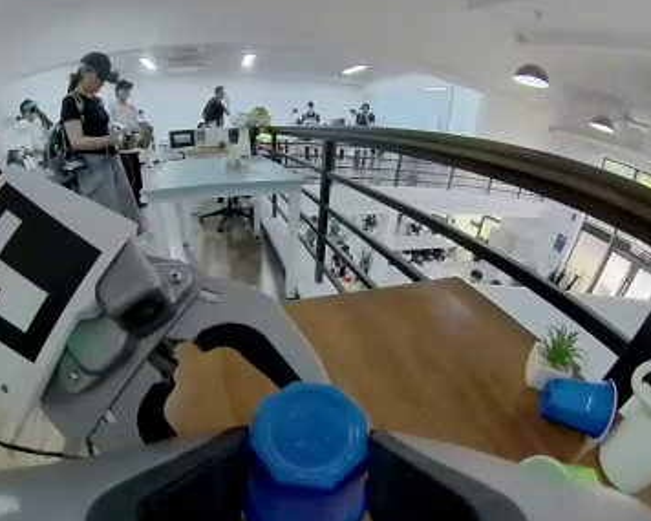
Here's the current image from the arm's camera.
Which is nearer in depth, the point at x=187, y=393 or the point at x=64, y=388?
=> The point at x=64, y=388
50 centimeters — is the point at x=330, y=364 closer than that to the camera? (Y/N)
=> Y
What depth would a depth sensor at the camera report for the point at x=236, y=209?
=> 301.0 centimeters
